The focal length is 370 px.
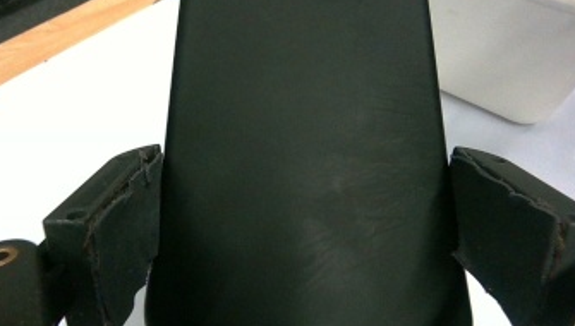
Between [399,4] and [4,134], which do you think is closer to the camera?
[399,4]

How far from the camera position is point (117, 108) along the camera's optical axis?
0.935 feet

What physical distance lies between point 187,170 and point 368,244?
4.6 centimetres

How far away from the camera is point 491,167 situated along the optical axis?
8.1cm

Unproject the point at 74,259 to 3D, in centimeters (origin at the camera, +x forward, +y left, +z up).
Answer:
(6.2, 3.6, -1.7)

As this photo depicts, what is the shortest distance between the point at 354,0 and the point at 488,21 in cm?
17.2

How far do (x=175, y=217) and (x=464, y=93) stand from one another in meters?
0.257

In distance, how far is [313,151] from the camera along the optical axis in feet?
0.294

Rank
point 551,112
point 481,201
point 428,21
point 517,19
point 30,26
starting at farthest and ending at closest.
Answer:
point 30,26, point 551,112, point 517,19, point 428,21, point 481,201

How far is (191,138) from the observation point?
0.293 feet

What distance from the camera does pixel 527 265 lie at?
68 mm

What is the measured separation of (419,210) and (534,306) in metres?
0.030

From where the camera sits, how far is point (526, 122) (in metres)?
0.270

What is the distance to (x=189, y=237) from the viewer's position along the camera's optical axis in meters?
0.086

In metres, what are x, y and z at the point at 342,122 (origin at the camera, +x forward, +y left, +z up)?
(0.092, -0.013, 0.010)

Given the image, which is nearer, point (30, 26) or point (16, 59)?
point (16, 59)

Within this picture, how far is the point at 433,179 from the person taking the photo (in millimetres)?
92

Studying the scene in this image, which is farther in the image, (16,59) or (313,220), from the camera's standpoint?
(16,59)

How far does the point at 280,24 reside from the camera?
9.8 cm

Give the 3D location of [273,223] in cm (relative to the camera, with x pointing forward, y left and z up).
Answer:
(8.6, 0.3, -1.4)

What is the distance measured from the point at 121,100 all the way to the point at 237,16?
0.749 feet

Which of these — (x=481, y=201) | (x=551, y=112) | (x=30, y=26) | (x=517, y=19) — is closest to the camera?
(x=481, y=201)
